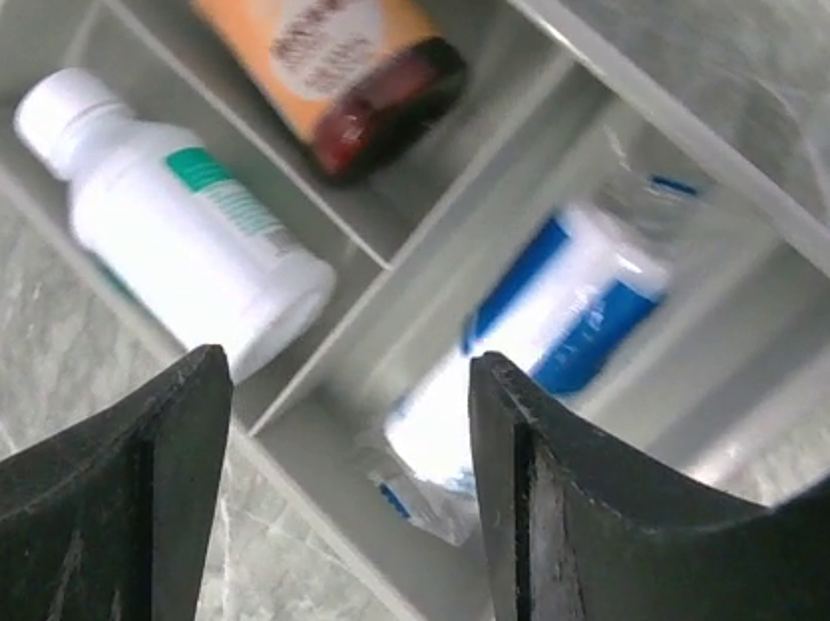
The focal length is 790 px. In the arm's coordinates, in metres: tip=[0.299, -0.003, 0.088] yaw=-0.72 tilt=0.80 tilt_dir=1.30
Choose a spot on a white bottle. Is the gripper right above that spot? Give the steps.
White bottle: at (194, 245)
Spot straight below the gripper: (485, 282)
Offset right in the image ~ -0.067 m
Offset up in the image ~ 0.012 m
Image right, in the arm's axes = (cos(yaw), sin(yaw)) = (cos(-0.72), sin(-0.72)) = (0.752, -0.659)
Image up, in the arm's axes = (-sin(yaw), cos(yaw)) = (0.659, 0.752)
Move = offset right * image right + offset up * image up = -0.067 * (0.752, -0.659) + 0.012 * (0.659, 0.752) = (-0.042, 0.053) m
New position = tip + move = (0.299, -0.003) + (-0.042, 0.053) = (0.257, 0.050) m
Distance to move = sqrt((-0.042)**2 + 0.053**2) = 0.068 m
Lined up (within 0.02 m)? 0.068 >= 0.02, so no
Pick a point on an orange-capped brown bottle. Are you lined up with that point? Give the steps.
Orange-capped brown bottle: at (357, 70)
Spot straight below the gripper: (485, 282)
Offset right in the image ~ -0.018 m
Offset up in the image ~ 0.055 m
Image right, in the arm's axes = (cos(yaw), sin(yaw)) = (cos(-0.72), sin(-0.72)) = (0.752, -0.659)
Image up, in the arm's axes = (-sin(yaw), cos(yaw)) = (0.659, 0.752)
Move = offset right * image right + offset up * image up = -0.018 * (0.752, -0.659) + 0.055 * (0.659, 0.752) = (0.023, 0.053) m
New position = tip + move = (0.299, -0.003) + (0.023, 0.053) = (0.322, 0.050) m
Distance to move = sqrt(0.023**2 + 0.053**2) = 0.058 m
Lined up (within 0.02 m)? 0.058 >= 0.02, so no
